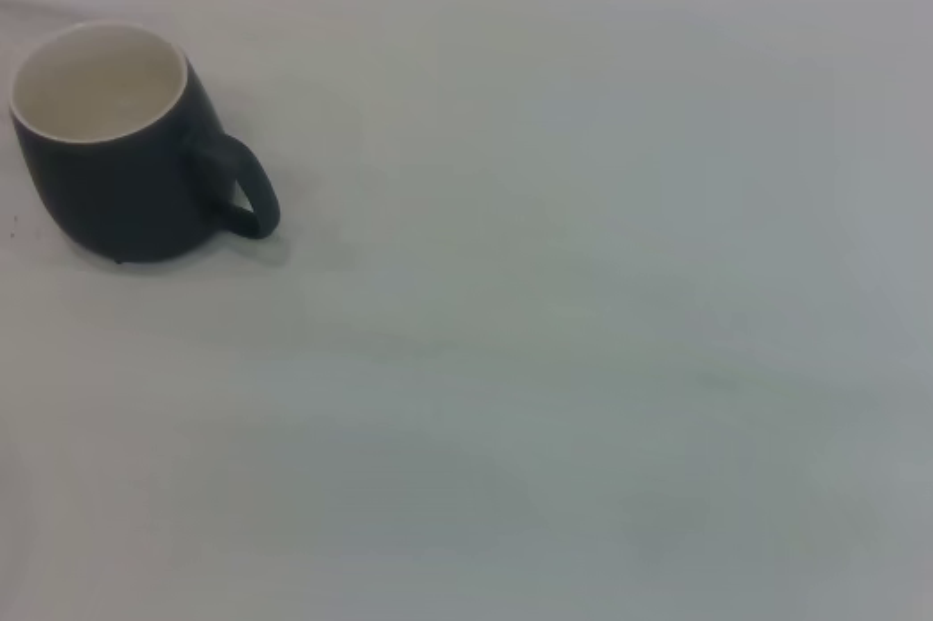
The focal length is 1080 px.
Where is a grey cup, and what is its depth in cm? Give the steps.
Pixel: (115, 143)
Opposite edges: (51, 212), (209, 102)
Size in pixels = sqrt((209 - 51)^2 + (212 - 102)^2) = 193 px
Actual size: about 9.5 cm
Distance from the camera = focal length * actual size / size in pixels = 1080 * 9.5 / 193 = 53.2 cm
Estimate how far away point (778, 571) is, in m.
0.496
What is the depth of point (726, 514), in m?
0.509
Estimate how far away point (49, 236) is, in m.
0.571
